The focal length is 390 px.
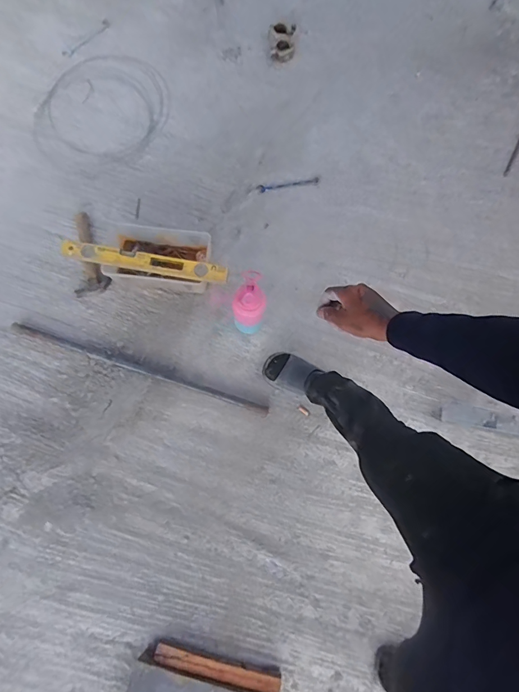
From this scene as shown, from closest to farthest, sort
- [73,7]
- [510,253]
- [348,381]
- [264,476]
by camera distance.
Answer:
[348,381] < [264,476] < [510,253] < [73,7]

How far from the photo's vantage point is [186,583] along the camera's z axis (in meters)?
1.010

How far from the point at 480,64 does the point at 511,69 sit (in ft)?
0.325

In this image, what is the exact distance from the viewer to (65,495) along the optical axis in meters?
1.057

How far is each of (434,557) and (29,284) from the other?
4.064 ft

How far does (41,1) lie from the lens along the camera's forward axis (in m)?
1.318

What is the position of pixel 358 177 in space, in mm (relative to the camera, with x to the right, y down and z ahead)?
(315, -538, 1234)

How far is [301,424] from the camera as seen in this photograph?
1.108m

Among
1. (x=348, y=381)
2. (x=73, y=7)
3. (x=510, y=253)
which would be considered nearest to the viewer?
(x=348, y=381)

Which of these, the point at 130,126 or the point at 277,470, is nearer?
the point at 277,470

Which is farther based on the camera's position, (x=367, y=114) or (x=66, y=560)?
(x=367, y=114)

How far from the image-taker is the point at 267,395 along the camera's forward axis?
43.69 inches

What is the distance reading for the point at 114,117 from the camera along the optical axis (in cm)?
127.9

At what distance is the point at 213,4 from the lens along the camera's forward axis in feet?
4.354

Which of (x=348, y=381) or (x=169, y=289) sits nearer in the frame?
(x=348, y=381)

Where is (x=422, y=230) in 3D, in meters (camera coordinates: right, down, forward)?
(0.511, -0.361, 1.208)

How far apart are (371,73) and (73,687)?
1.966 meters

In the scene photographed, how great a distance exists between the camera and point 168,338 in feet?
3.747

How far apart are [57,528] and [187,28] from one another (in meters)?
1.631

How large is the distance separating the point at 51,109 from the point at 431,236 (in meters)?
1.307

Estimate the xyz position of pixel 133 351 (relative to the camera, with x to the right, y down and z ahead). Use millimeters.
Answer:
(-371, 17, 1136)

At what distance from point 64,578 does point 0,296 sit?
823 millimetres

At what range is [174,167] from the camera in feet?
4.067
